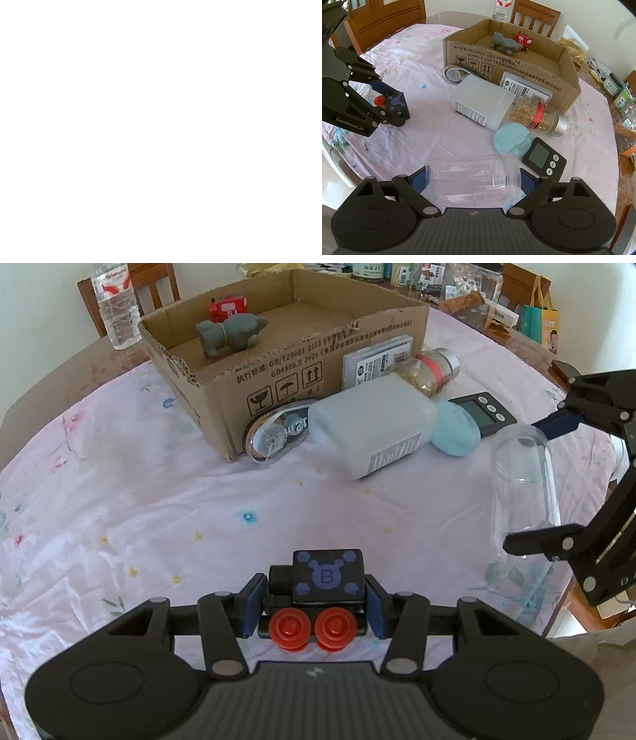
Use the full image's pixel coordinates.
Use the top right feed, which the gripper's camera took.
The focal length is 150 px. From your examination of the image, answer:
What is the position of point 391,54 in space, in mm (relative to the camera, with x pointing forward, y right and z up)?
(298, -222, 214)

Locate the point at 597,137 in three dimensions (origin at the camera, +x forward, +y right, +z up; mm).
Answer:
(246, 280, -5)

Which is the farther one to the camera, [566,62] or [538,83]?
[566,62]

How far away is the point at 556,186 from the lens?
79mm

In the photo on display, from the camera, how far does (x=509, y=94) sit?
0.21 metres

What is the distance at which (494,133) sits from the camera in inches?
8.56

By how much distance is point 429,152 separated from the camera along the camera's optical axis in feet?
0.62

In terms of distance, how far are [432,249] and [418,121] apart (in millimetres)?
201

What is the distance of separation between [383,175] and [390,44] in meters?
0.39

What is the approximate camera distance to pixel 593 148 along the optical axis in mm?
228

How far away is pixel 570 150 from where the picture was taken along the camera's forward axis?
21.9cm

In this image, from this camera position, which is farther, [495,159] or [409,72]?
[409,72]

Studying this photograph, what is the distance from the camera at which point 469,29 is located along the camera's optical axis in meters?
0.27

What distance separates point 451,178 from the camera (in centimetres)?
11.8

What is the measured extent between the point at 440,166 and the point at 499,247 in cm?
9.6

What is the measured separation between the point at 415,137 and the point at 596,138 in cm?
36.0

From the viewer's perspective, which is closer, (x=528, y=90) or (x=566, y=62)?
(x=528, y=90)

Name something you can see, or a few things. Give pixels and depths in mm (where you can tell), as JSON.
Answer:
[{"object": "white plastic bottle", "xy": [480, 102], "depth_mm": 196}, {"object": "clear plastic jar", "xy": [473, 180]}, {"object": "pale blue lid", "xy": [511, 140], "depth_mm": 191}, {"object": "round tin", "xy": [453, 75], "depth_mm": 245}, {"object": "black timer", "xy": [543, 157], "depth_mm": 200}, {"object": "flat card pack", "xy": [526, 88], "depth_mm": 214}]
